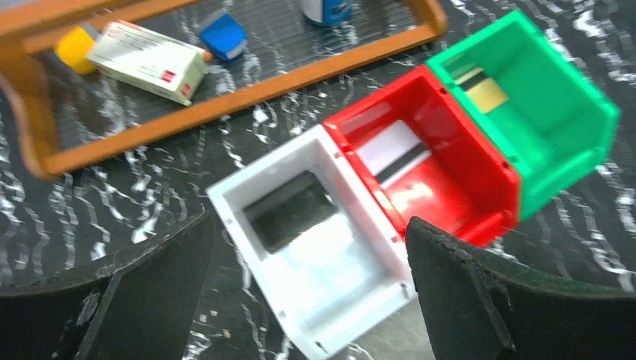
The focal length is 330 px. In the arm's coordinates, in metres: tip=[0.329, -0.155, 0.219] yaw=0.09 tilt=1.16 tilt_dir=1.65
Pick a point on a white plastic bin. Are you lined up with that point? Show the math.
White plastic bin: at (330, 269)
Spot straight below the gripper: (305, 254)
Gap right in the picture ≈ 0.026 m
Gap up in the picture ≈ -0.016 m
Picture right, in the arm's axes = (cos(yaw), sin(yaw)) = (cos(0.09), sin(0.09)) = (0.996, 0.090)
Picture up, in the arm's axes = (-sin(yaw), cos(yaw)) = (-0.090, 0.996)
Move = gap right * picture right + gap up * picture up = 0.026 * (0.996, 0.090) + (-0.016) * (-0.090, 0.996) = (0.027, -0.014) m
Target = tip + move = (0.329, -0.155) + (0.027, -0.014) = (0.356, -0.169) m
Length of the move = sqrt(0.027^2 + (-0.014)^2) = 0.030 m
Lined up (within 0.02 m)? 0.030 >= 0.02, so no
